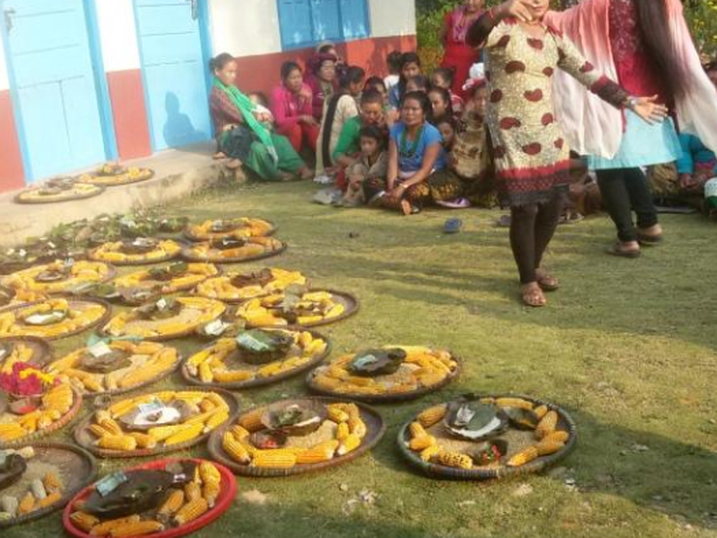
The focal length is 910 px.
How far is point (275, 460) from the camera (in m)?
3.67
